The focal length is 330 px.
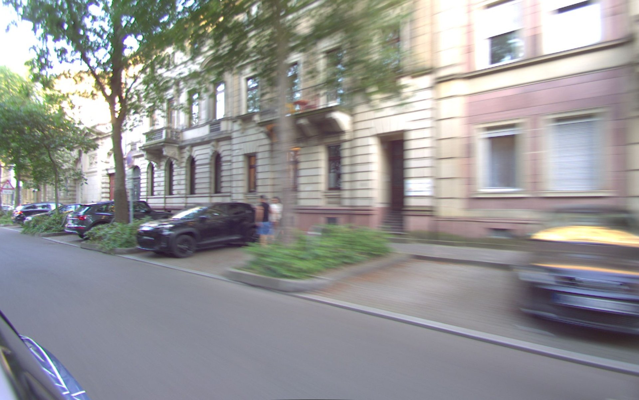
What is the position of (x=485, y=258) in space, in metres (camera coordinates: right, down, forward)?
(4.01, 1.36, 7.78)

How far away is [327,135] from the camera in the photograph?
13.3m

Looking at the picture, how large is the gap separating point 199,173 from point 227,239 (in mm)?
9558

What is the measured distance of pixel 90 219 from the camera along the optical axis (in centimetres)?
1363

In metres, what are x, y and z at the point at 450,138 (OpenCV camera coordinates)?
(4.18, -1.80, 10.20)

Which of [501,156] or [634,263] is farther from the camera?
[501,156]

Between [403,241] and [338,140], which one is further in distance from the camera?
[338,140]

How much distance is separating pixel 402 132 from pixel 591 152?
5.12m

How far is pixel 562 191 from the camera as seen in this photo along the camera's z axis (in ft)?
27.9

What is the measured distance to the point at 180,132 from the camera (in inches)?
805

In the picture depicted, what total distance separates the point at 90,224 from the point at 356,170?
1095cm

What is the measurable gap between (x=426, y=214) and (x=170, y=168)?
1765 cm

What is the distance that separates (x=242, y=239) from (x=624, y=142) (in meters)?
10.6

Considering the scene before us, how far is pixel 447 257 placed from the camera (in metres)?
8.03

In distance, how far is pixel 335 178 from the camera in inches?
529

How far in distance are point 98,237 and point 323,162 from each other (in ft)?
29.2

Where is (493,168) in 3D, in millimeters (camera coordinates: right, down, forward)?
(5422, -910, 10086)

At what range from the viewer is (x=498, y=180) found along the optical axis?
392 inches

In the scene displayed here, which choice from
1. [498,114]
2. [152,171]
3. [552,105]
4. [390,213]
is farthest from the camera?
[152,171]

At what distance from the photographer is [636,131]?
302 inches

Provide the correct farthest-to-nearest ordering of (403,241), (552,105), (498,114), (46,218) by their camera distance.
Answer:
(46,218) → (403,241) → (498,114) → (552,105)

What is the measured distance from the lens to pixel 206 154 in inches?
736

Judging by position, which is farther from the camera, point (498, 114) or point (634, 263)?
point (498, 114)
